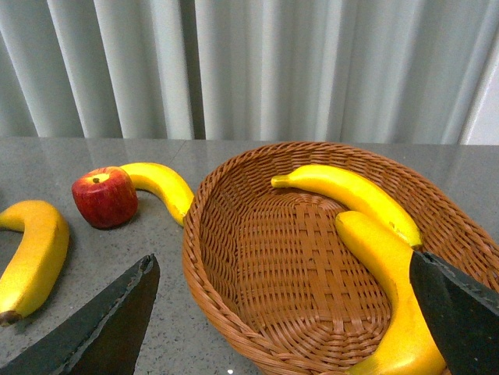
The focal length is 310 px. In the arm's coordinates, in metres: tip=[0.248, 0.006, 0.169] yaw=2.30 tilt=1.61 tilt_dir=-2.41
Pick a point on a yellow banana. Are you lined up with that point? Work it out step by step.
Yellow banana: pixel (408, 351)
Going straight down, the gripper lands: below the picture
Gap right in the picture ≈ 0.084 m
Gap up in the picture ≈ 0.042 m
Picture right, in the arm's axes = (cos(yaw), sin(yaw)) = (cos(2.30), sin(2.30)) = (-0.666, 0.746)
Picture up, in the arm's axes = (-sin(yaw), cos(yaw)) = (-0.746, -0.666)
Move = gap right × picture right + gap up × picture up = 0.084 × (-0.666, 0.746) + 0.042 × (-0.746, -0.666) = (-0.087, 0.035) m
Target = tip + move = (0.248, 0.006) + (-0.087, 0.035) = (0.161, 0.041) m
Length of the move = √((-0.087)² + 0.035²) = 0.094 m
Lined up (within 0.02 m)? 0.094 ≥ 0.02, so no
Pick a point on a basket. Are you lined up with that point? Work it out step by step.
Basket: pixel (273, 276)
Going straight down, the gripper lands: below the picture
Gap right in the picture ≈ 0.010 m
Gap up in the picture ≈ 0.143 m
Picture right, in the arm's axes = (cos(yaw), sin(yaw)) = (cos(2.30), sin(2.30)) = (-0.666, 0.746)
Picture up, in the arm's axes = (-sin(yaw), cos(yaw)) = (-0.746, -0.666)
Move = gap right × picture right + gap up × picture up = 0.010 × (-0.666, 0.746) + 0.143 × (-0.746, -0.666) = (-0.113, -0.088) m
Target = tip + move = (0.248, 0.006) + (-0.113, -0.088) = (0.135, -0.082) m
Length of the move = √((-0.113)² + (-0.088)²) = 0.143 m
Lined up (within 0.02 m)? 0.143 ≥ 0.02, so no
